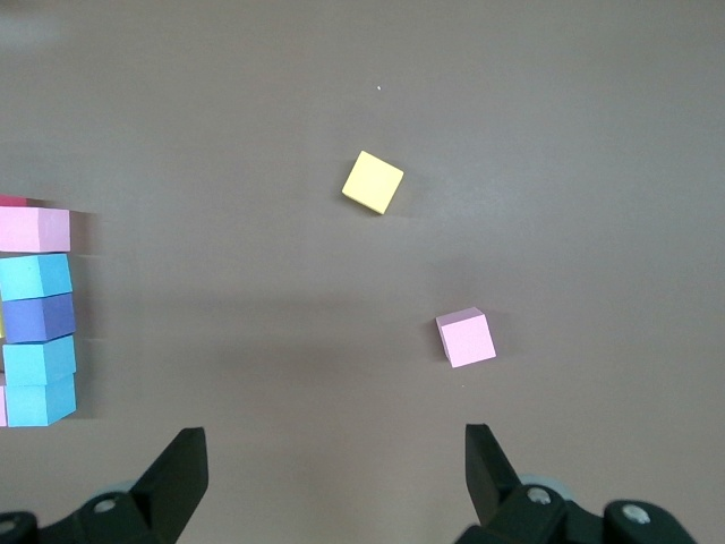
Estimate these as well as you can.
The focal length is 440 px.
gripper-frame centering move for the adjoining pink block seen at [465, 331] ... 0.147 m right and 0.065 m down.
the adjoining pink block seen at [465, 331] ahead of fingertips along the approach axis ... 0.413 m.
